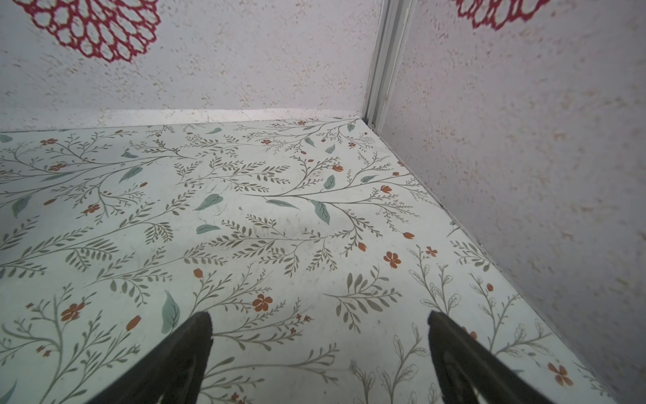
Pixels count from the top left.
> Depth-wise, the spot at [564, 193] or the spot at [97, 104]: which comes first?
the spot at [564, 193]
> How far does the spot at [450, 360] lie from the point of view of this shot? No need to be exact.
80 millimeters
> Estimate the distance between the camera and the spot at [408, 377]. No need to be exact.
155 millimeters
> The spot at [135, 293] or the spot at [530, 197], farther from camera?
the spot at [530, 197]
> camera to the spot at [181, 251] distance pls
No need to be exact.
211 millimeters
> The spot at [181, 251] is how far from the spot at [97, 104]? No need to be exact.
354 millimeters
